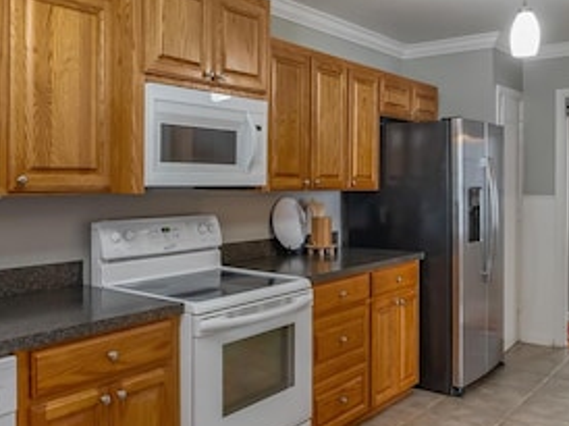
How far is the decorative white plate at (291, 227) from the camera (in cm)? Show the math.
Opposite edges: (289, 195), (289, 251)
Physical size ≈ 34.2 cm
Size in the image = 251 - 195 = 56 px
Focal length ≈ 620 px
Distance from the camera = focal length · physical size / size in the image = 620 · 34.2 / 56 = 378.6 cm
